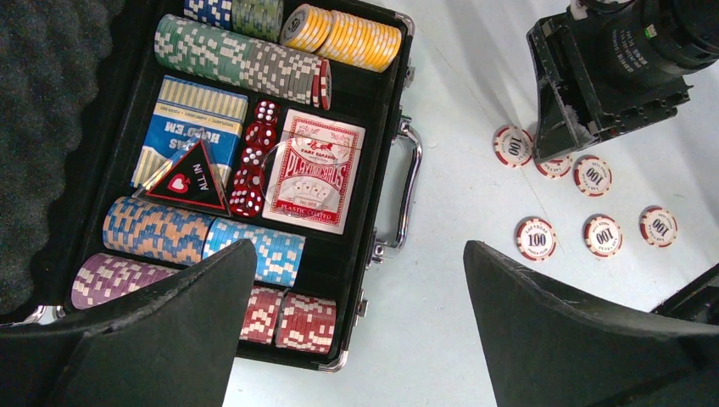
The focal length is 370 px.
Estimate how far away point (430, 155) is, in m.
0.338
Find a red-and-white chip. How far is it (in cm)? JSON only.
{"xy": [657, 220], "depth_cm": 36.6}
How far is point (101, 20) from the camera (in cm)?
25.3
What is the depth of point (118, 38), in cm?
26.4
